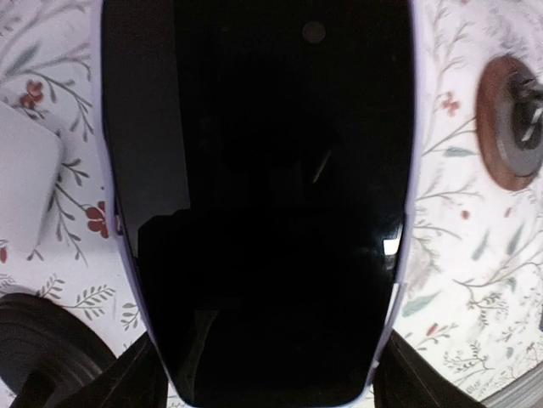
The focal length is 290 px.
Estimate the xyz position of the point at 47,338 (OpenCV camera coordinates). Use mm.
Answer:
(-129, 81, 122)

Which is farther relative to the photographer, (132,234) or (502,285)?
(502,285)

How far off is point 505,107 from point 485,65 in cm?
2.9

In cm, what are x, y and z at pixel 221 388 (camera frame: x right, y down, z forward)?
(-1.6, 6.2, 8.2)

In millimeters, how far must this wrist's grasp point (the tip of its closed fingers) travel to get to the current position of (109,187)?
98

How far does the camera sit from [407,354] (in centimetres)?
7.1

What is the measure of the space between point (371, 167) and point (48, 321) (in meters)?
0.178

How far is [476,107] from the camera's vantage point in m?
0.138

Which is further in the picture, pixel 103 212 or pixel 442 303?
pixel 442 303

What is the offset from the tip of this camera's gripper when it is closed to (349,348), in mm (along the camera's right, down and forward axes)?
(24, -7, -16)

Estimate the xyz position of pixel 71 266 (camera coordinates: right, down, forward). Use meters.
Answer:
(-0.105, 0.035, 0.127)

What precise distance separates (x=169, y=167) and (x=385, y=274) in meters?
0.061

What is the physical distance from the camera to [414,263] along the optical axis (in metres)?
0.154

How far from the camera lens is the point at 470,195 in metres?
0.151

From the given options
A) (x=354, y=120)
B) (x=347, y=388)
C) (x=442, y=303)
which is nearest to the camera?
(x=354, y=120)

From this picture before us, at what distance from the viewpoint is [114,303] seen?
5.30 inches

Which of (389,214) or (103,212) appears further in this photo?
(103,212)

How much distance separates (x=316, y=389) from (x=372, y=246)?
0.055 meters

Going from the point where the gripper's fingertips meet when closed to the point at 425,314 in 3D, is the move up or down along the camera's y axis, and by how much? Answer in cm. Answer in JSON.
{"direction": "down", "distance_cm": 2.5}

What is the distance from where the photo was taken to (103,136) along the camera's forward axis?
0.383 feet

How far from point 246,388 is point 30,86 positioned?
16.6 cm

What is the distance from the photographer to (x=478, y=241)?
160 millimetres

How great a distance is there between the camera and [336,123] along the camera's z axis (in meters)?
0.062

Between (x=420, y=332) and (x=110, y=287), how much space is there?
198mm

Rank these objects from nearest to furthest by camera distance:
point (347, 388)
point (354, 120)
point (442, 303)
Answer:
point (354, 120) < point (347, 388) < point (442, 303)

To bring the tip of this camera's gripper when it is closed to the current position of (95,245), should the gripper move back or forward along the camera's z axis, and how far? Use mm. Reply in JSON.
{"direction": "forward", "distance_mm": 33}

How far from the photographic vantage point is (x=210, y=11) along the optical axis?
0.054 metres
